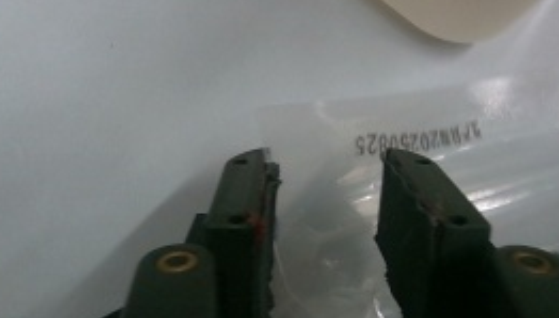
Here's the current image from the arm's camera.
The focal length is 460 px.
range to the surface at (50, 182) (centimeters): 10.4
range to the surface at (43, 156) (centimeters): 10.6
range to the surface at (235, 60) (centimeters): 12.8
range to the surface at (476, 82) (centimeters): 14.4
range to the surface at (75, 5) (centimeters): 12.5
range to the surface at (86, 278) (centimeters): 9.7
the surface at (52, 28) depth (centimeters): 12.0
